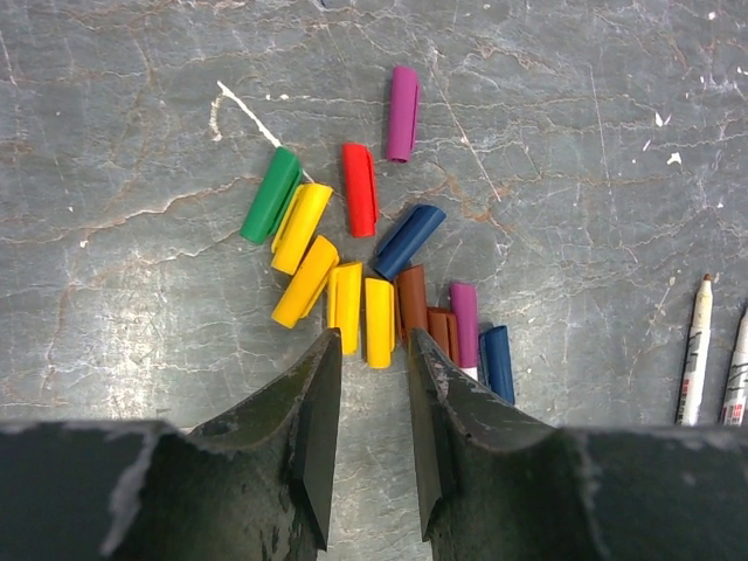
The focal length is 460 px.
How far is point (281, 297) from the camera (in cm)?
20.6
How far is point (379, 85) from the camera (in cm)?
21.4
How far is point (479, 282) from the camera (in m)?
0.234
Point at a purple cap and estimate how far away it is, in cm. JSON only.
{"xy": [402, 113], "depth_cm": 20.8}
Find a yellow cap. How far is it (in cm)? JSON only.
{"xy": [302, 228], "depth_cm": 19.6}
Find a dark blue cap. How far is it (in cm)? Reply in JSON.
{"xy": [408, 241], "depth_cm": 21.0}
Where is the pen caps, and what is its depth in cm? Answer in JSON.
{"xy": [379, 321], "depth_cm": 20.9}
